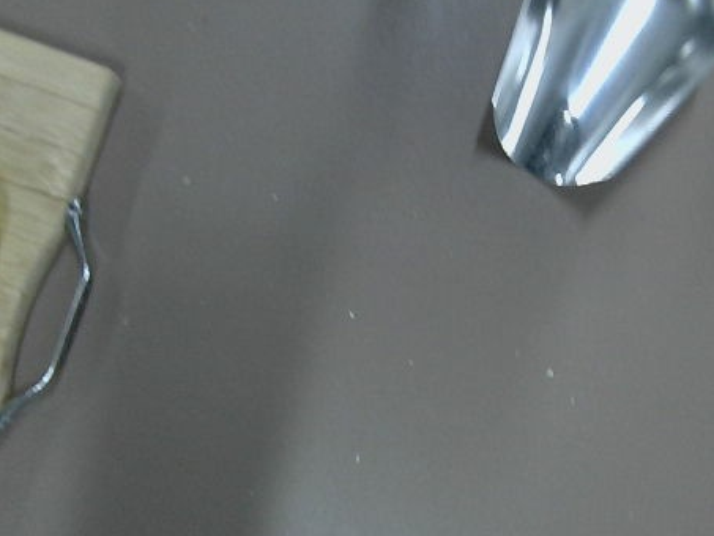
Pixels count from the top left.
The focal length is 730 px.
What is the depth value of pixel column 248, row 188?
0.364 m.
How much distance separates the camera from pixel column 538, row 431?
0.355 m.
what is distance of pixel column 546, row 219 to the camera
0.362 m.
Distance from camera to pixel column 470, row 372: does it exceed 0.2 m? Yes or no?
Yes.
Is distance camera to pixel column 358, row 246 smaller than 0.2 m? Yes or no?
No.
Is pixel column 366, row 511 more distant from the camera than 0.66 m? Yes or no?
No.
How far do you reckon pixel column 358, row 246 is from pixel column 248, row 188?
0.061 m.
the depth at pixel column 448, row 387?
0.357 m.
